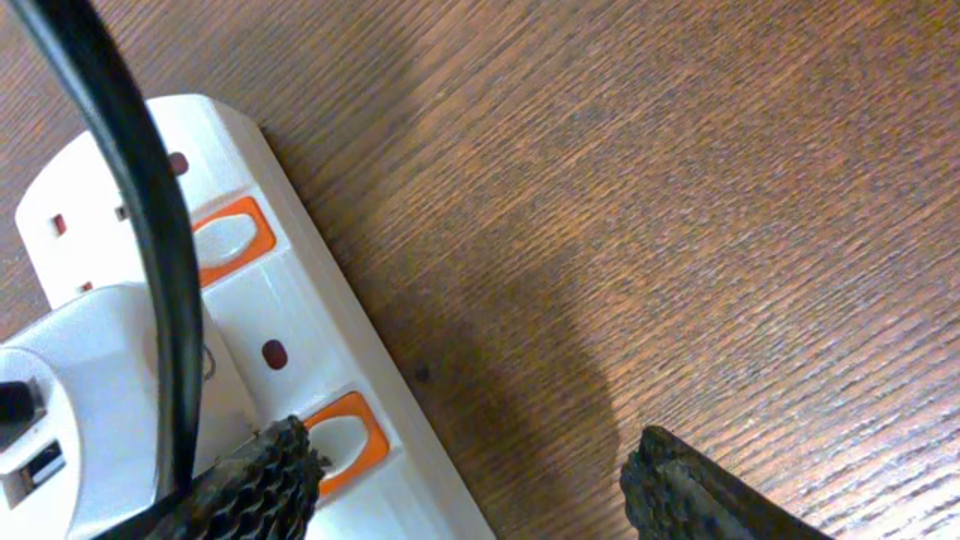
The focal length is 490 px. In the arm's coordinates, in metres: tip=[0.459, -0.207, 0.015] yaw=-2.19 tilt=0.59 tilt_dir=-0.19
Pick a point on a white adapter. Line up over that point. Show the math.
White adapter: at (75, 405)
Where the gripper would land: (502, 422)
Gap right in the picture: about -0.056 m
Gap up in the picture: about 0.011 m
Picture right, in the arm's axes = (cos(yaw), sin(yaw)) = (cos(-2.19), sin(-2.19)) = (-0.580, -0.814)
Picture up, in the arm's axes = (-sin(yaw), cos(yaw)) = (0.814, -0.580)
Move = gap right * picture right + gap up * picture up = -0.056 * (-0.580, -0.814) + 0.011 * (0.814, -0.580) = (0.041, 0.039) m
New position = tip + move = (0.459, -0.207) + (0.041, 0.039) = (0.500, -0.168) m
Length of the move = sqrt(0.041^2 + 0.039^2) = 0.057 m
Lined up to begin with (within 0.02 m)? 0.057 >= 0.02, so no
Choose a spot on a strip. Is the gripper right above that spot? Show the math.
Strip: at (302, 353)
Where the gripper would land: (502, 422)
Gap right in the picture: about -0.039 m
Gap up in the picture: about 0.017 m
Picture right, in the arm's axes = (cos(yaw), sin(yaw)) = (cos(-2.19), sin(-2.19)) = (-0.580, -0.814)
Picture up, in the arm's axes = (-sin(yaw), cos(yaw)) = (0.814, -0.580)
Move = gap right * picture right + gap up * picture up = -0.039 * (-0.580, -0.814) + 0.017 * (0.814, -0.580) = (0.036, 0.022) m
New position = tip + move = (0.459, -0.207) + (0.036, 0.022) = (0.495, -0.185) m
Length of the move = sqrt(0.036^2 + 0.022^2) = 0.042 m
Lined up (within 0.02 m)? 0.042 >= 0.02, so no
